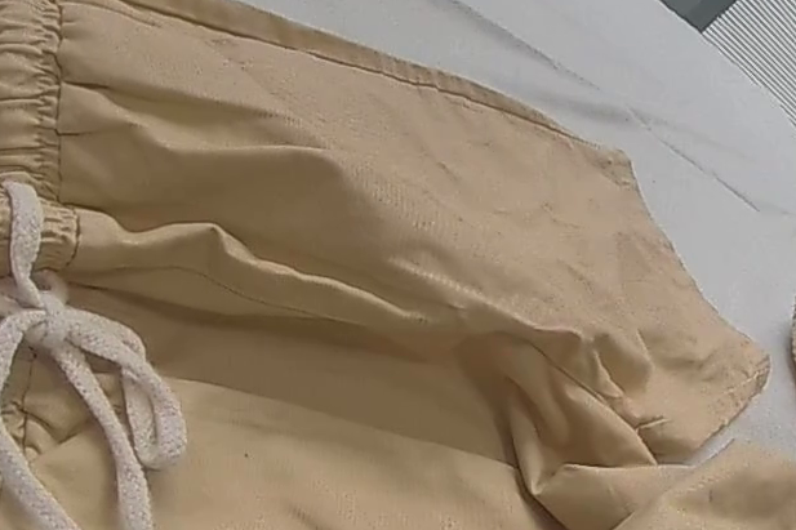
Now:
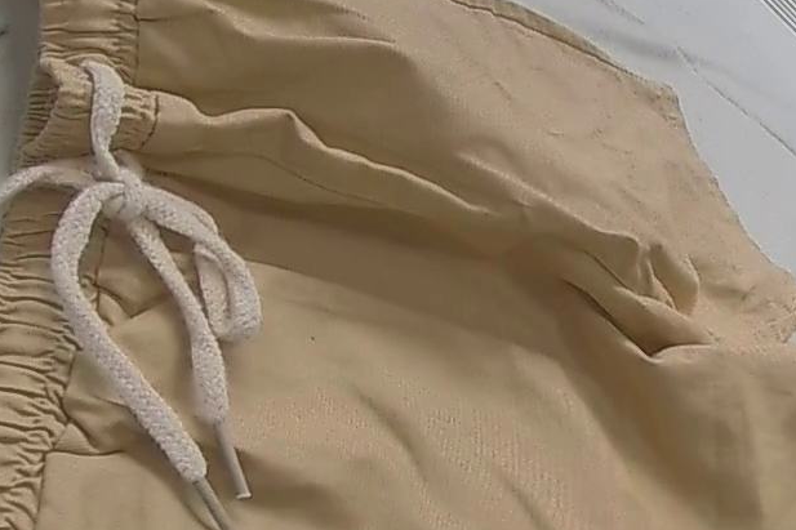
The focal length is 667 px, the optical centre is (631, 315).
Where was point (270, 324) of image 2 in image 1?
[199, 446]
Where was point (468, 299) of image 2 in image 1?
[408, 398]
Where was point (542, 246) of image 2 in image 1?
[481, 342]
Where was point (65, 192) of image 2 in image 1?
out of view
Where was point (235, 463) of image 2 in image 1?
out of view
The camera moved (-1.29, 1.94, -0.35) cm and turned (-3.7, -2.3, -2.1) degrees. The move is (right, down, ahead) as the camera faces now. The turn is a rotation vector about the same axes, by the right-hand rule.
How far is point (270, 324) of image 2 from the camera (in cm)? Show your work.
Match in image 1: (199, 446)
Lens distortion: too large to triangulate
Estimated depth ≈ 19.0 cm
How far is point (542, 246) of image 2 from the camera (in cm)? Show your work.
Match in image 1: (481, 342)
Lens distortion: small
Without the rotation = (481, 342) rotated by (3.7, 2.3, 2.1) degrees = (509, 294)
Shift in y = 294 - 246 = 48 px
Pixels from centre = 294 - 315 = -21 px
Depth = (focal length · move down - pixels from centre · move ahead) / shift = (667 · 1.94 - (-21) · (-0.35)) / 48 = (1293.98 - 7.35) / 48 = 1286.63 / 48 = 26.8 cm
